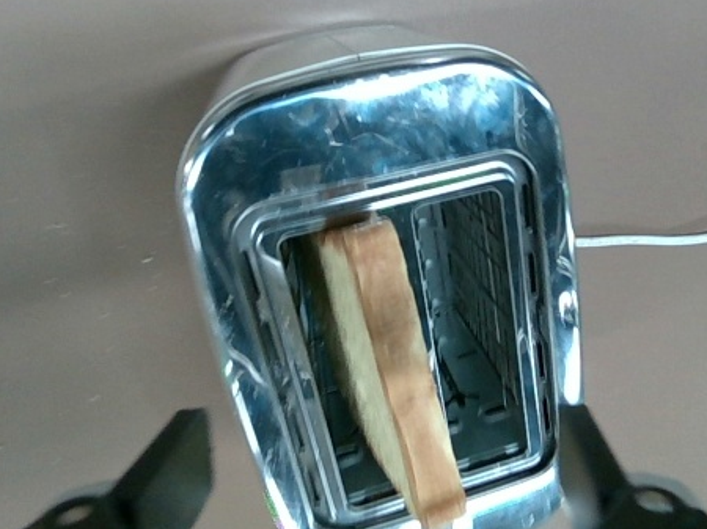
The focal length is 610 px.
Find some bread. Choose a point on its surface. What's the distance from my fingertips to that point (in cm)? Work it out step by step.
Where the fingertips would meet: pixel (384, 419), depth ≈ 16.4 cm
Bread: pixel (377, 344), depth ≈ 20.6 cm
Forward = object depth - fingertip depth = 20.6 - 16.4 = 4.2 cm
Right of the fingertips ≈ -0.5 cm
Down from the fingertips ≈ -1.0 cm
Distance = sqrt(forward^2 + right^2 + down^2) = sqrt(4.2^2 + (-0.5)^2 + (-1.0)^2) = 4.3 cm
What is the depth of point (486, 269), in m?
0.29
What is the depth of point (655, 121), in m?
0.46
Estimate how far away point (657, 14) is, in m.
0.43
